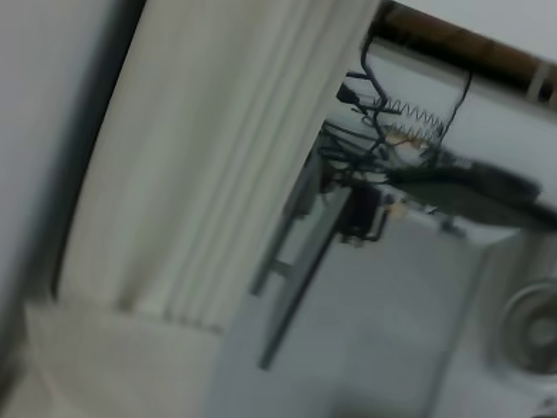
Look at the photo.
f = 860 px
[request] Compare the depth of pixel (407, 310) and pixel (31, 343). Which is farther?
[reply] pixel (407, 310)
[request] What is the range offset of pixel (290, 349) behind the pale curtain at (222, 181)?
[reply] 6.1ft
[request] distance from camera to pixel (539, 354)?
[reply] 6.7ft
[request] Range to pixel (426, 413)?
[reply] 8.6ft
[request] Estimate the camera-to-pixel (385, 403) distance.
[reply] 8.6ft
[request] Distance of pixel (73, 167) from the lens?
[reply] 2.7ft
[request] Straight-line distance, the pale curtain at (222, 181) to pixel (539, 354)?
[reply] 4.8ft
